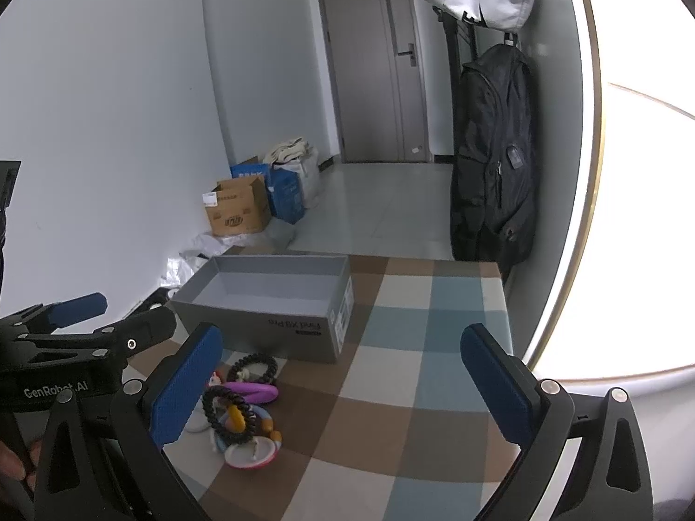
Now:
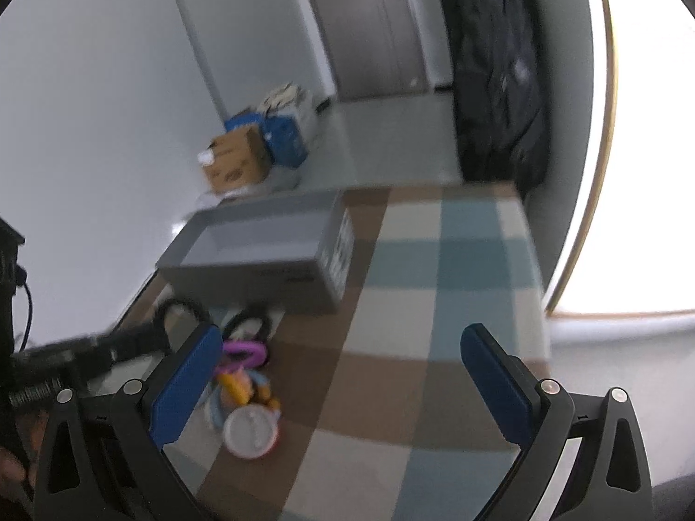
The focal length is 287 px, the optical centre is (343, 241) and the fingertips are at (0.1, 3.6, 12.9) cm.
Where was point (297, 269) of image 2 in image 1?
[307, 324]
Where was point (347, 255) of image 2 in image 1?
[347, 315]
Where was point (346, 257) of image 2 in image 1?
[346, 317]
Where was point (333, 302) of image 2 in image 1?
[334, 355]
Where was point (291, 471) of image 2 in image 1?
[288, 493]
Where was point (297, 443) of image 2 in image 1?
[295, 469]
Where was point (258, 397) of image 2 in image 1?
[261, 429]
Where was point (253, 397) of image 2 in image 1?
[256, 429]
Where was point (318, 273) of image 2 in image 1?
[327, 330]
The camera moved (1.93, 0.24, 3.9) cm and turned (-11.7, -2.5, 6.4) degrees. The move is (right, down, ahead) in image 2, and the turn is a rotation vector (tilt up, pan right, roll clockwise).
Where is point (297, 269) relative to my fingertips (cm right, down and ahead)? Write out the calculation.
Match in image 1: (307, 324)
Lens distortion: small
Without the rotation = (307, 324) rotated by (11.7, 2.5, -6.4) degrees = (327, 266)
Parallax in x = 327 - 297 = 30 px
Pixels from centre = 327 - 343 = -16 px
Depth = (focal length × move right - pixels from centre × move ahead) / parallax = (287 × 1.93 - (-16) × 3.9) / 30 = (553.91 - (-62.4)) / 30 = 616.31 / 30 = 20.5 cm
Right of the camera = (x - centre x) × depth / focal length = (297 - 343) × 20.5 / 287 = -3.3 cm
Down from the camera = (y - centre y) × depth / focal length = (269 - 241) × 20.5 / 287 = 2.0 cm
Offset = (right, down, depth) - fingertips = (-3.3, 2.0, 20.5) - (0.1, 3.6, 12.9) = (-3.4, -1.6, 7.6) cm
Between the fingers? no
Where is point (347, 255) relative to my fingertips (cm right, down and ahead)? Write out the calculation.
Match in image 1: (347, 315)
Lens distortion: small
Without the rotation = (347, 315) rotated by (11.7, 2.5, -6.4) degrees = (364, 253)
Parallax in x = 364 - 347 = 17 px
Pixels from centre = 364 - 343 = 21 px
Depth = (focal length × move right - pixels from centre × move ahead) / parallax = (287 × 1.93 - 21 × 3.9) / 17 = (553.91 - 81.9) / 17 = 472.01 / 17 = 27.8 cm
Right of the camera = (x - centre x) × depth / focal length = (347 - 343) × 27.8 / 287 = 0.4 cm
Down from the camera = (y - centre y) × depth / focal length = (255 - 241) × 27.8 / 287 = 1.4 cm
Offset = (right, down, depth) - fingertips = (0.4, 1.4, 27.8) - (0.1, 3.6, 12.9) = (0.3, -2.2, 14.9) cm
Between the fingers? no
